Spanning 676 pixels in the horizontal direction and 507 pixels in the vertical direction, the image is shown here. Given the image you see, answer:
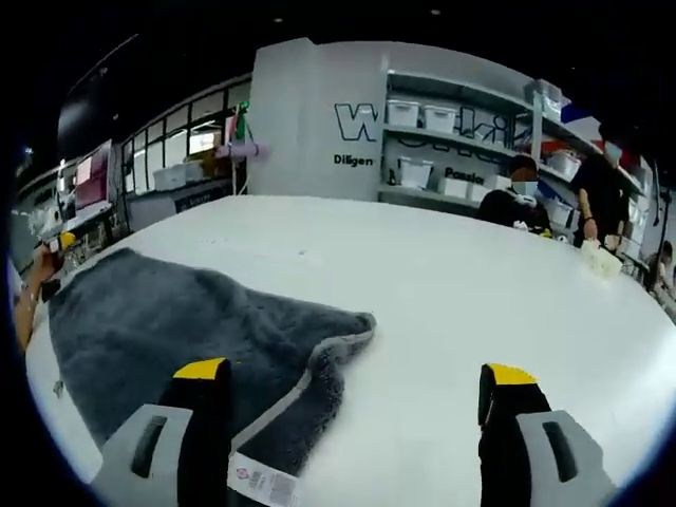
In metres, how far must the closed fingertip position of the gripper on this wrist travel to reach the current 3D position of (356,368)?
0.083

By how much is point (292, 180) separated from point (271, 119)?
0.854 meters

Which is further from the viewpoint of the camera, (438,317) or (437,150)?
(437,150)

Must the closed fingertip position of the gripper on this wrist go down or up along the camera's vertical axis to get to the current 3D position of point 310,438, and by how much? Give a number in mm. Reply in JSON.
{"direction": "down", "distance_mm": 69}

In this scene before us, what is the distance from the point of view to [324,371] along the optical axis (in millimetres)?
165

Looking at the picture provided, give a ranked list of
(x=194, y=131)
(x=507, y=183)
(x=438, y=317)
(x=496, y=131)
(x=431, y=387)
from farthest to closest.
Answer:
(x=194, y=131) > (x=496, y=131) > (x=507, y=183) > (x=438, y=317) > (x=431, y=387)

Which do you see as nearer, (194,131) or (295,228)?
(295,228)

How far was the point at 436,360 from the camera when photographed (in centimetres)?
20.6

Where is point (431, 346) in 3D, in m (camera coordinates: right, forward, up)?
(0.089, 0.224, -0.092)

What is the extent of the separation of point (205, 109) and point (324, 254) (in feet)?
15.356

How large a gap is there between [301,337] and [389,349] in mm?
91

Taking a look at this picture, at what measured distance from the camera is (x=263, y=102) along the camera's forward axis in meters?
2.114

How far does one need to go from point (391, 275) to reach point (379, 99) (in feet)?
8.395

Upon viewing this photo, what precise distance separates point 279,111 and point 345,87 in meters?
0.856

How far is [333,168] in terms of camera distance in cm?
250.9

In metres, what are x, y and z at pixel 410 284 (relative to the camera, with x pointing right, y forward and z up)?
(0.094, 0.343, -0.033)

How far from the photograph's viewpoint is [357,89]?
2.034m

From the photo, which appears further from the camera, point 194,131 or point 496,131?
point 194,131

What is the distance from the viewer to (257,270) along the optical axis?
351mm

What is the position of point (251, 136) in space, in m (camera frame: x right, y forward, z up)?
(-1.125, 2.078, 1.449)

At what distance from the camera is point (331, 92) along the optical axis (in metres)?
2.081

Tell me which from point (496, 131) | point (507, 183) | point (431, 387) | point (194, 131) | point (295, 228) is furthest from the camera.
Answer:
point (194, 131)

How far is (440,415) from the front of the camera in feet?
0.482

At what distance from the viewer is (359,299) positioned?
0.299 m

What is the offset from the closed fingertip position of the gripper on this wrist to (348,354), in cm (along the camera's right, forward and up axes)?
(-1.4, 7.2, -3.1)

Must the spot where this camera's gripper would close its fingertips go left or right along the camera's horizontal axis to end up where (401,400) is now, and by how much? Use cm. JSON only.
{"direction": "right", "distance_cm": 3.3}

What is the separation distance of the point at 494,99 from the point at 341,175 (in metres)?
1.996
